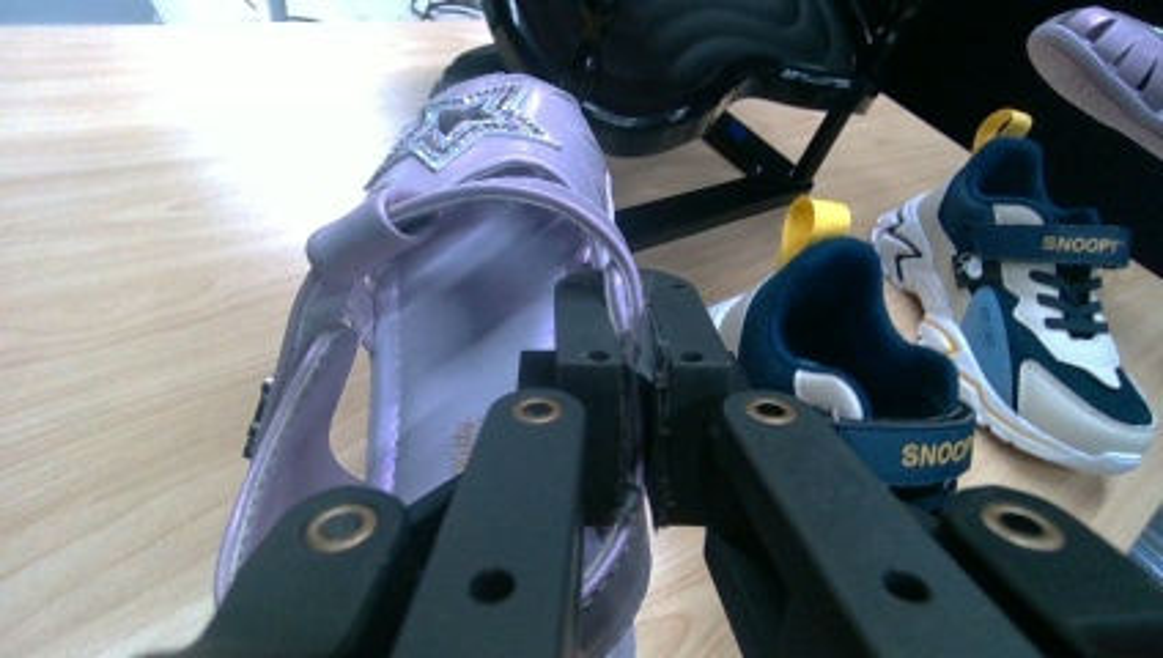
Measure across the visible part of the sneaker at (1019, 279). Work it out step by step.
Physical span ~ 18.5 cm
Edges: (950, 182), (1143, 455)
Apparent span = sqrt((1143 - 950)**2 + (455 - 182)**2) = 334 px
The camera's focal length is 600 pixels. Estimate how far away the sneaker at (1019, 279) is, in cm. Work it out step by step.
Distance from the camera = focal length * physical span / apparent span = 600 * 18.5 / 334 = 33.2 cm
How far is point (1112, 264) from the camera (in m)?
0.33
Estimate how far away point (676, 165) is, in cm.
45.7
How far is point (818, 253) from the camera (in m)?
0.24
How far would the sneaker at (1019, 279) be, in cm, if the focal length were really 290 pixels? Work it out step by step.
Distance from the camera = focal length * physical span / apparent span = 290 * 18.5 / 334 = 16.1 cm
